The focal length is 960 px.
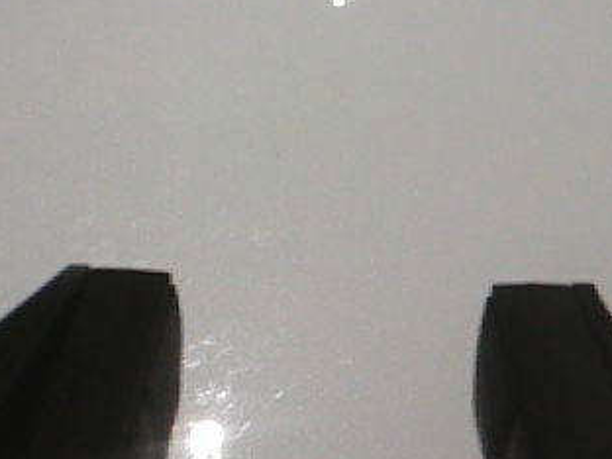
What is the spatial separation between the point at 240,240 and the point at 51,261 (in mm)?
91

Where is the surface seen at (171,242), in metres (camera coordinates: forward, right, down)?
(0.476, -0.065, 0.006)

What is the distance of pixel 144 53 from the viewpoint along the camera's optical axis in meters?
0.57

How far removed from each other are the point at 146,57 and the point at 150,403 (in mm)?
494

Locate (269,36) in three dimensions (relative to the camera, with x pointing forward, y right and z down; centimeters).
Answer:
(57.8, -2.2, -11.7)

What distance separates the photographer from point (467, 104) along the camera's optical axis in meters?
0.53

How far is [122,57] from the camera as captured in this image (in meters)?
0.57

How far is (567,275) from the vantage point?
17.50 inches

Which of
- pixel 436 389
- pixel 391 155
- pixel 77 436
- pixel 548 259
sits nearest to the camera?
pixel 77 436

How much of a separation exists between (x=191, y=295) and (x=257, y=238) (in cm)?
4.4

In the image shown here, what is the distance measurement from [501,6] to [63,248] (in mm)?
298

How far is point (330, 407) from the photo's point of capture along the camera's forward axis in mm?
411

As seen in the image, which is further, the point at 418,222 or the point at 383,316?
the point at 418,222

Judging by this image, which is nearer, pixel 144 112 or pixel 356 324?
pixel 356 324

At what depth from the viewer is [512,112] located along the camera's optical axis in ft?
1.70

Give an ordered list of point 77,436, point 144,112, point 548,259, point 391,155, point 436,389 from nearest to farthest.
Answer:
point 77,436
point 436,389
point 548,259
point 391,155
point 144,112

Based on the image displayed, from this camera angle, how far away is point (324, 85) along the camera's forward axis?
0.55 metres

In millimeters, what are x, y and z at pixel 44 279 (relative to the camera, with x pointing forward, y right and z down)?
(464, -123, 23)

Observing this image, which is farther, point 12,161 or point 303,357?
point 12,161

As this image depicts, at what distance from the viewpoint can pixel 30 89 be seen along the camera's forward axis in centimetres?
56.0

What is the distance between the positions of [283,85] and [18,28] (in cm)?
18.0

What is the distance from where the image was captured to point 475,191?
19.02 inches

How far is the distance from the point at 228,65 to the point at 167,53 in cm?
4.0
